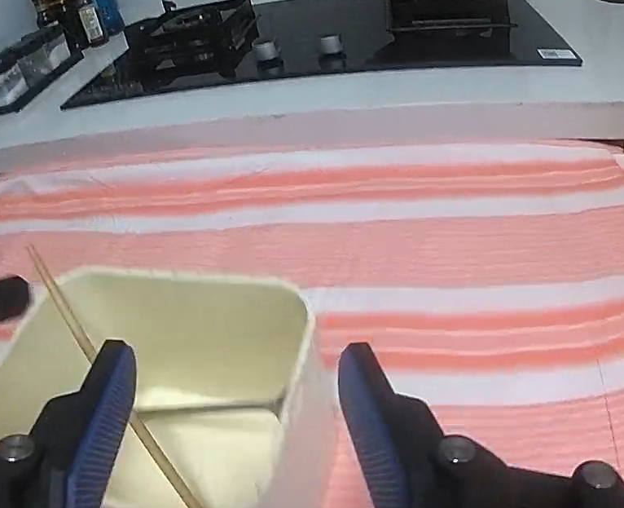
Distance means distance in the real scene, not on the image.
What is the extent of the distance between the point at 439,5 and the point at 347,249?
452 millimetres

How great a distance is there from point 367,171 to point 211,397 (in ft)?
0.93

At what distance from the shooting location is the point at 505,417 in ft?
0.96

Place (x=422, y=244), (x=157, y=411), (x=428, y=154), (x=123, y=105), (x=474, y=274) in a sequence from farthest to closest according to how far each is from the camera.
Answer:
(x=123, y=105) → (x=428, y=154) → (x=422, y=244) → (x=474, y=274) → (x=157, y=411)

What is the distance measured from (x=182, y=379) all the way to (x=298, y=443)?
137mm

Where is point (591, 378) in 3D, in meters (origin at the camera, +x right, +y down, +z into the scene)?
(0.194, 0.087, 0.298)

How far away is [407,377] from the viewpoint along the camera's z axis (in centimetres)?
33.0

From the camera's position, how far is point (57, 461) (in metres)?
0.07

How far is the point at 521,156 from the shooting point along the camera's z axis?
489 mm

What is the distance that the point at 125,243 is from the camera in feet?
1.60

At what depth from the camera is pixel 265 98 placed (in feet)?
1.89

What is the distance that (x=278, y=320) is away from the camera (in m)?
0.26

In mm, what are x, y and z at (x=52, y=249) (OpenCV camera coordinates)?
(-284, -2, 499)

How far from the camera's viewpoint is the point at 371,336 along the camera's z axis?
1.176ft

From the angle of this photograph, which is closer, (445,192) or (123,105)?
(445,192)

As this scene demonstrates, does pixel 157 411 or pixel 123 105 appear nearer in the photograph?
pixel 157 411

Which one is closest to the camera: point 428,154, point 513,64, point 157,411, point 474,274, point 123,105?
point 157,411

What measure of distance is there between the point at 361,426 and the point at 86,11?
1.11 m

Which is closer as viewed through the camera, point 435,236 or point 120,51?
point 435,236

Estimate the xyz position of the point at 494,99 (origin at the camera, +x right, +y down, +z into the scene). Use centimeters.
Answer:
(20.0, -15.9, 49.2)

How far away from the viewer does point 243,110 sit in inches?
21.84

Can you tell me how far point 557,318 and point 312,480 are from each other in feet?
0.72
